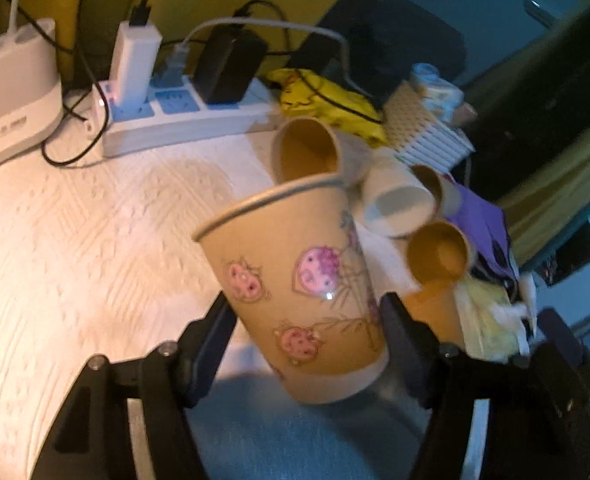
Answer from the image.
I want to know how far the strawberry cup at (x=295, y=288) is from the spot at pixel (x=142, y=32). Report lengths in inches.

Approx. 7.5 inches.

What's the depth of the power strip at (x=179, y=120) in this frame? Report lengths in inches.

Approx. 6.9 inches.

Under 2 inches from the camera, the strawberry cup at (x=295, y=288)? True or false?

False.

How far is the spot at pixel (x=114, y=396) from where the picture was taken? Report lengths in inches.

Approx. 2.2 inches.

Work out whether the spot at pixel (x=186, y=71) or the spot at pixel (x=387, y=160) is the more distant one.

The spot at pixel (x=387, y=160).

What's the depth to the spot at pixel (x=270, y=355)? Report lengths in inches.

Approx. 3.7 inches.

